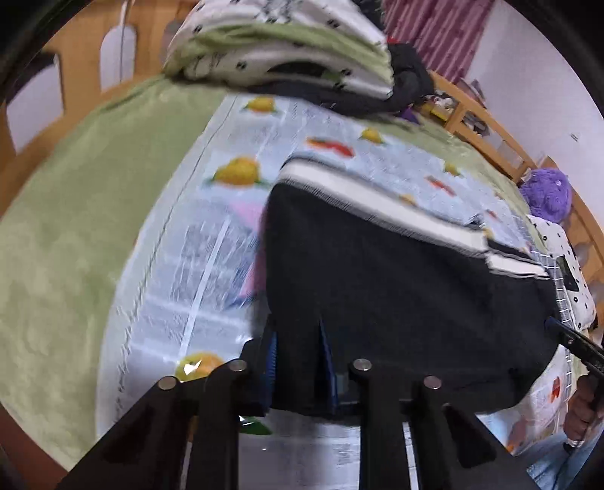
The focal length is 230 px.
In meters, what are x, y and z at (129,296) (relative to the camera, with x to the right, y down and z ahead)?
(-0.130, 0.027, 0.143)

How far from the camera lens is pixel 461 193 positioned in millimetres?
425

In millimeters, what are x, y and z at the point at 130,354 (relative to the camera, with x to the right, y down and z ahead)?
(-115, 64, 119)

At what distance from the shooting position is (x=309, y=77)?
41.7 centimetres

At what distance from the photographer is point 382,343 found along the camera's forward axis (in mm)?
153

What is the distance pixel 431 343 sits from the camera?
0.161 metres

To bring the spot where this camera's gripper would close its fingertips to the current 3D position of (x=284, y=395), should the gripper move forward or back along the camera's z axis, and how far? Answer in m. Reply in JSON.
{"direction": "back", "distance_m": 0.025}

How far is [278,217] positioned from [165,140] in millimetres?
240

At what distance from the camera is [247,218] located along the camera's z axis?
0.712ft

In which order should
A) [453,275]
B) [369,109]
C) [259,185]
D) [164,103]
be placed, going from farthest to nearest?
1. [369,109]
2. [164,103]
3. [259,185]
4. [453,275]

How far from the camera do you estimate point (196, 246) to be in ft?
0.604

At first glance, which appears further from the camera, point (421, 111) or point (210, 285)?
point (421, 111)

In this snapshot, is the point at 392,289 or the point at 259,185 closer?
the point at 392,289

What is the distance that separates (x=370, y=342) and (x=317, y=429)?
0.072 meters

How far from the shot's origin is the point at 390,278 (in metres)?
0.187

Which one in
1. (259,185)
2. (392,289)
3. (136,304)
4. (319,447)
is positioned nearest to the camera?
(319,447)

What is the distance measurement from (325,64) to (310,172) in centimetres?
39.9

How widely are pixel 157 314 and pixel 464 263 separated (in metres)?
0.296

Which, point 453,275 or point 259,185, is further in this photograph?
point 259,185

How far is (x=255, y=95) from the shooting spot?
1.288 ft

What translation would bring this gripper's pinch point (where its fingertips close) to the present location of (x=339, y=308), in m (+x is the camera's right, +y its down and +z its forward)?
(0.028, -0.002, 0.028)

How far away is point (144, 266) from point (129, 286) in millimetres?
22

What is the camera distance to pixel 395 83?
48.4 centimetres

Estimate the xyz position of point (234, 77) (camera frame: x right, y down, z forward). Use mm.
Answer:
(-160, -461, 431)

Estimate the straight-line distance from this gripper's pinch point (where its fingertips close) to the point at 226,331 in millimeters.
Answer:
56

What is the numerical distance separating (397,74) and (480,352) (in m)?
0.770

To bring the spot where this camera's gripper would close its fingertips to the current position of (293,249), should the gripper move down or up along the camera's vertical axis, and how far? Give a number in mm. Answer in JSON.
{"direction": "up", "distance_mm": 43}
